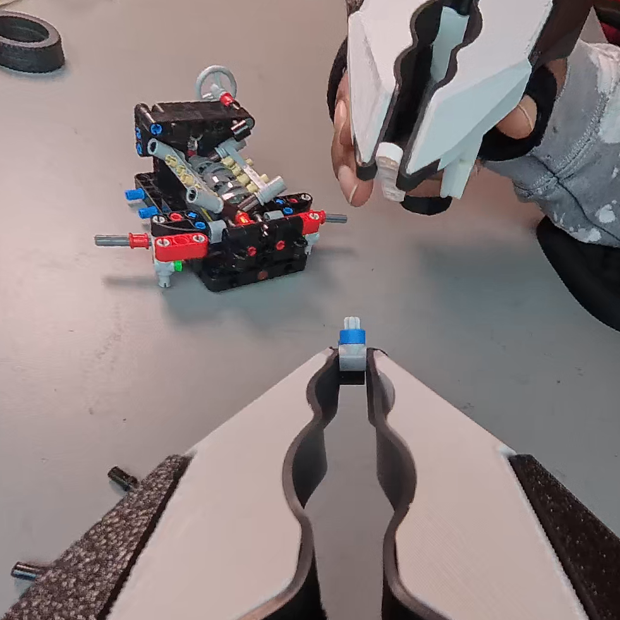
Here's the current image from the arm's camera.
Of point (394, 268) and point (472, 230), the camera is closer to point (394, 268).
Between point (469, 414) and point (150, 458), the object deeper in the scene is point (469, 414).
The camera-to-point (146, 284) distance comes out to 0.258 m.
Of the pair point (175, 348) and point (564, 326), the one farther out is point (564, 326).
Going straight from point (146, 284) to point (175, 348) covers 0.041 m.
